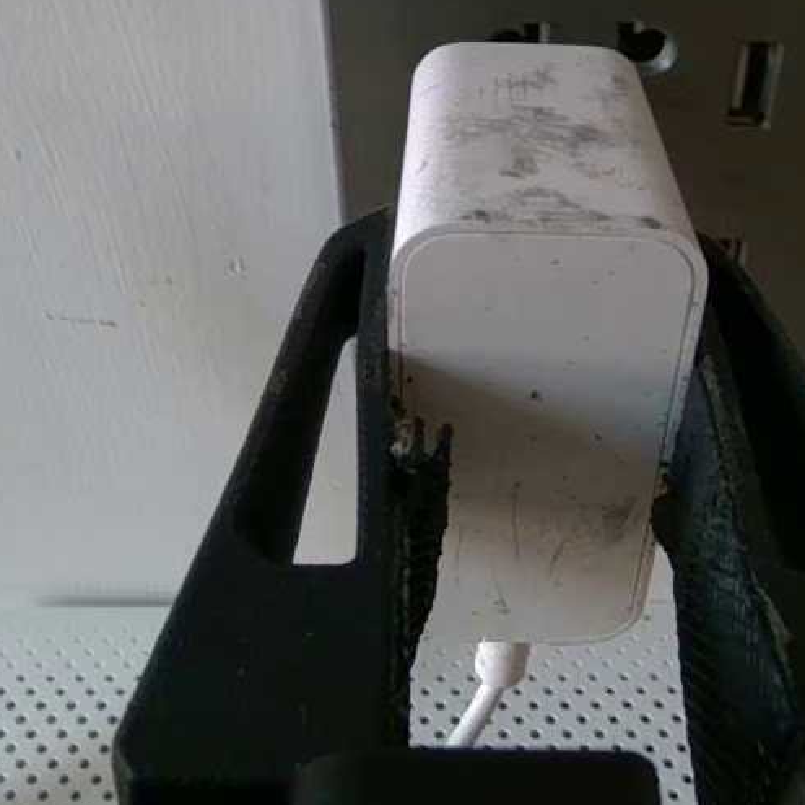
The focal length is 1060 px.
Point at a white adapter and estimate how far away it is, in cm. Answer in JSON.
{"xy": [543, 251], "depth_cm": 9.5}
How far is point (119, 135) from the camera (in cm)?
17.2
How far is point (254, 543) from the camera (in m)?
0.08
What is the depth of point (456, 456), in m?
0.11
